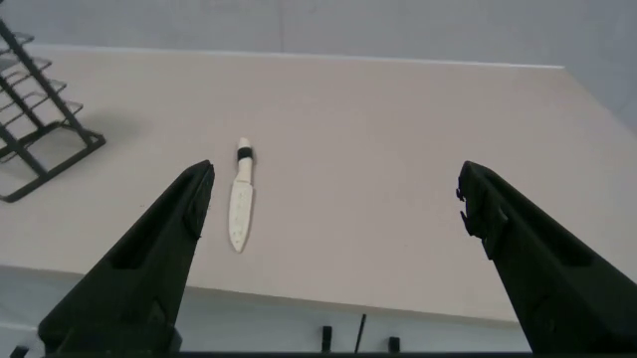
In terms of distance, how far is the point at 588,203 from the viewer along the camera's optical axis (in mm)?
399

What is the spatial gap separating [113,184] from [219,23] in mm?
455

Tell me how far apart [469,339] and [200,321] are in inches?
12.70

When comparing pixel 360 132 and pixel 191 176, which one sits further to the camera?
pixel 360 132

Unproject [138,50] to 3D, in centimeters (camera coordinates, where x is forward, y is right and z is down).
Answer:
(76.6, -42.5, -30.7)

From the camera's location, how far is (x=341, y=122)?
1.734ft

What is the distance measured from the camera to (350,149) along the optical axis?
0.48 m

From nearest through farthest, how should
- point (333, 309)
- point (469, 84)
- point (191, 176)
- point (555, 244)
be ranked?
point (555, 244)
point (191, 176)
point (333, 309)
point (469, 84)

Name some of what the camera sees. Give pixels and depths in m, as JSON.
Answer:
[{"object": "rack", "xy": [36, 118], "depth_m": 0.514}, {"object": "knife", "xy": [242, 194], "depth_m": 0.406}]

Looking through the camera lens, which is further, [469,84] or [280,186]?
[469,84]

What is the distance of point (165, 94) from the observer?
0.61m

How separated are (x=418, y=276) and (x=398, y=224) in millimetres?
68

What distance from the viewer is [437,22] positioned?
0.68 meters

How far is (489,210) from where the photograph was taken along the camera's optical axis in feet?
0.35

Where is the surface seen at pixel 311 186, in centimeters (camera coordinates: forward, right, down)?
(42.0, -0.7, 1.1)

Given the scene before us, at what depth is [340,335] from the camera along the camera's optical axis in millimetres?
403

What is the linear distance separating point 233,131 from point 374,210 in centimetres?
26.1

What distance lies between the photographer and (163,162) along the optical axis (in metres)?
0.46
